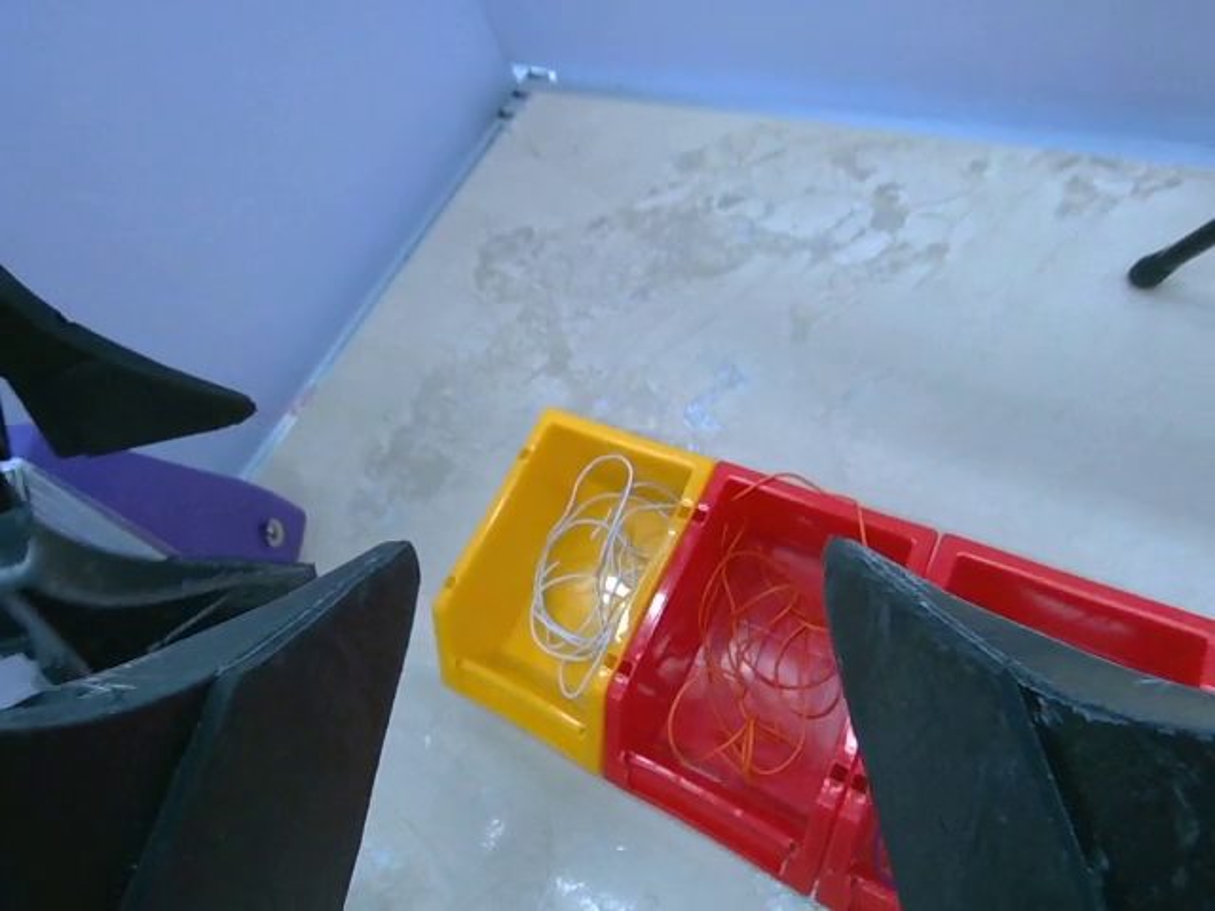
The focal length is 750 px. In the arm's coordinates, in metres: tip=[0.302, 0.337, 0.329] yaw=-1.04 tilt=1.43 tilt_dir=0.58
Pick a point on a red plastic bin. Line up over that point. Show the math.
Red plastic bin: at (769, 815)
Where the gripper would land: (812, 780)
Error right in the picture ≈ -0.020 m
Error up in the picture ≈ -0.018 m
Picture right, in the arm's axes = (cos(yaw), sin(yaw)) = (cos(-1.04), sin(-1.04)) = (0.506, -0.862)
Picture up, in the arm's axes = (-sin(yaw), cos(yaw)) = (0.862, 0.506)
Move = error right × picture right + error up × picture up = -0.020 × (0.506, -0.862) + (-0.018) × (0.862, 0.506) = (-0.026, 0.008) m
New position = tip + move = (0.302, 0.337) + (-0.026, 0.008) = (0.276, 0.345) m
Length of the move = √((-0.026)² + 0.008²) = 0.027 m
Already lined up (within 0.02 m)? 0.027 ≥ 0.02, so no
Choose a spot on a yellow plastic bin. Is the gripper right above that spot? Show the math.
Yellow plastic bin: at (490, 659)
Where the gripper would land: (812, 780)
Error right in the picture ≈ -0.188 m
Error up in the picture ≈ 0.078 m
Picture right, in the arm's axes = (cos(yaw), sin(yaw)) = (cos(-1.04), sin(-1.04)) = (0.506, -0.862)
Picture up, in the arm's axes = (-sin(yaw), cos(yaw)) = (0.862, 0.506)
Move = error right × picture right + error up × picture up = -0.188 × (0.506, -0.862) + 0.078 × (0.862, 0.506) = (-0.028, 0.202) m
New position = tip + move = (0.302, 0.337) + (-0.028, 0.202) = (0.274, 0.539) m
Length of the move = √((-0.028)² + 0.202²) = 0.204 m
Lined up (within 0.02 m)? 0.204 ≥ 0.02, so no
